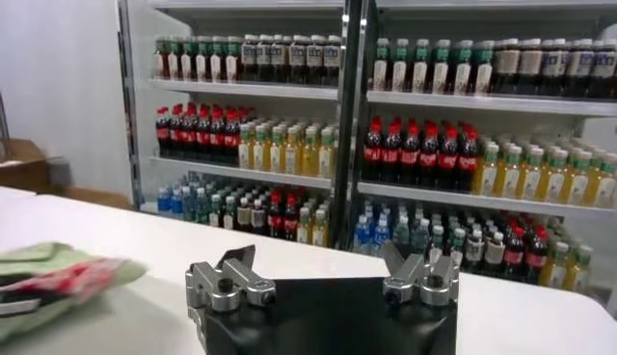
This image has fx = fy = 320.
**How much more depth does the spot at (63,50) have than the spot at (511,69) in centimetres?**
about 110.3 cm

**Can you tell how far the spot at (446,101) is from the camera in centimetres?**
about 112.5 cm

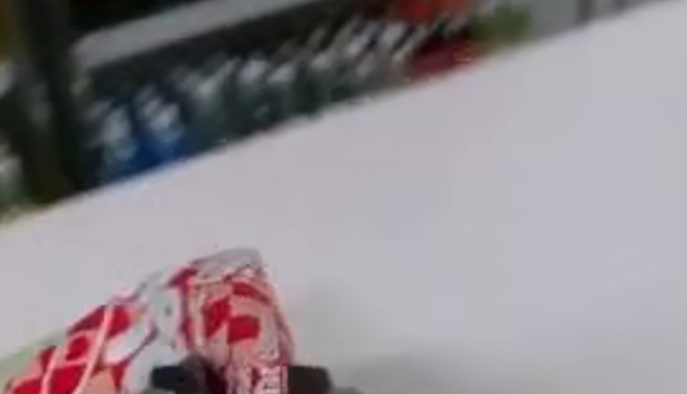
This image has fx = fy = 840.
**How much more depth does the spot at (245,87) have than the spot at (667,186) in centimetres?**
about 87.6 cm

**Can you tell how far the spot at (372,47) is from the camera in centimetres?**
about 149.3 cm

